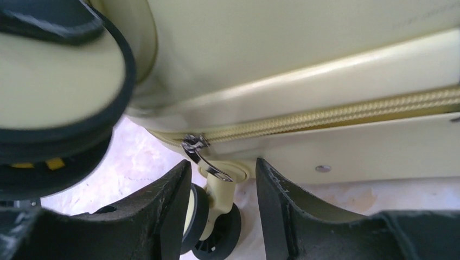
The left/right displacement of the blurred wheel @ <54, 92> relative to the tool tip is 0.042 metres to the left.
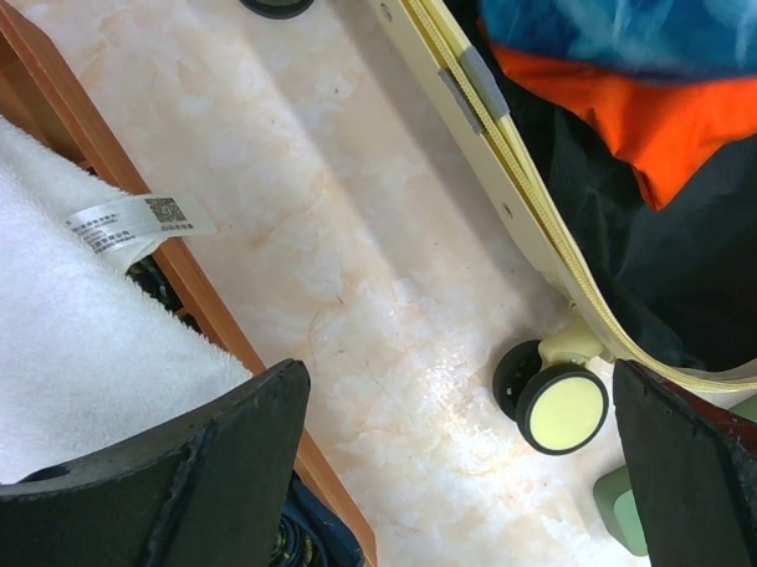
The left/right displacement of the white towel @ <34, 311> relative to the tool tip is 0.162 metres to the left.
